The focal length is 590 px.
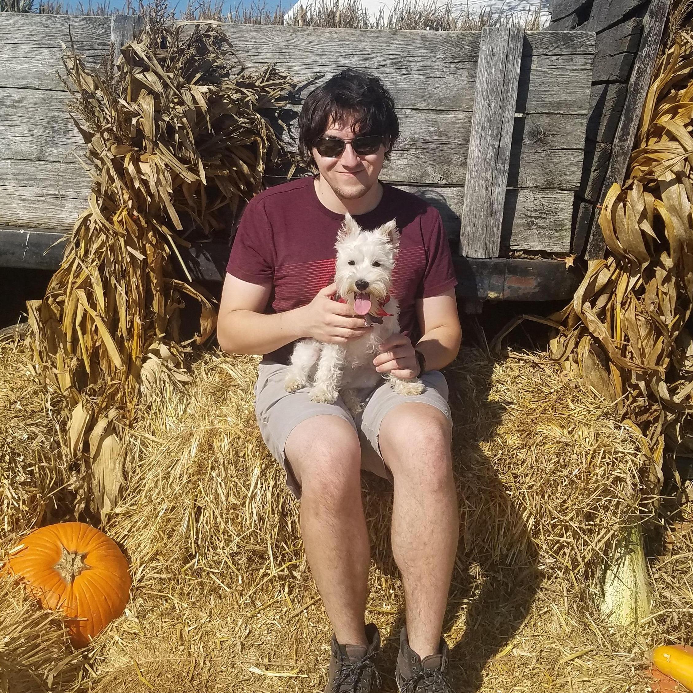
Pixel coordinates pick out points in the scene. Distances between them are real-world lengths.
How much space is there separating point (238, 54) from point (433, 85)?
3.67 ft

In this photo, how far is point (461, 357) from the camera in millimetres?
3547

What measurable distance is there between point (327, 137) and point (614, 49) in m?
1.77

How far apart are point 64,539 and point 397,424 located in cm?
170

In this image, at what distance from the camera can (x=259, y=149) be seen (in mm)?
3215

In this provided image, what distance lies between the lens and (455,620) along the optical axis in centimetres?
276

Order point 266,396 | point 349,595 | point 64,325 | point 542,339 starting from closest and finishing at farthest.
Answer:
1. point 349,595
2. point 266,396
3. point 64,325
4. point 542,339

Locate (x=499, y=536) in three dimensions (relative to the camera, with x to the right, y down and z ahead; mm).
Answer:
(739, 916, 2840)

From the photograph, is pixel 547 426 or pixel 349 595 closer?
pixel 349 595

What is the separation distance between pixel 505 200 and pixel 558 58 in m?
0.81

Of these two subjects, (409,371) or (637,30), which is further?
(637,30)

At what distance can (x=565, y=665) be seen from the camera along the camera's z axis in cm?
256

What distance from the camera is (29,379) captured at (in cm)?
321

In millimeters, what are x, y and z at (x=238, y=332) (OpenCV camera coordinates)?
(-489, -64, 2658)

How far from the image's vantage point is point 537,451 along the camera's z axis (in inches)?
114

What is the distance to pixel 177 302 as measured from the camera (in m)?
3.42

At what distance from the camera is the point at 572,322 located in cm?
346

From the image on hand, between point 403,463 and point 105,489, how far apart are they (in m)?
1.71

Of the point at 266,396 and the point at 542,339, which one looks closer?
the point at 266,396

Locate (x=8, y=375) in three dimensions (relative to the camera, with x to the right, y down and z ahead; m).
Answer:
(-1.85, 0.16, 3.24)

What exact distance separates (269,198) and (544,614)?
235 centimetres

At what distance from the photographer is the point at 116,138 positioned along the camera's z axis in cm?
305

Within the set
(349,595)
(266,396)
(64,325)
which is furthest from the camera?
(64,325)
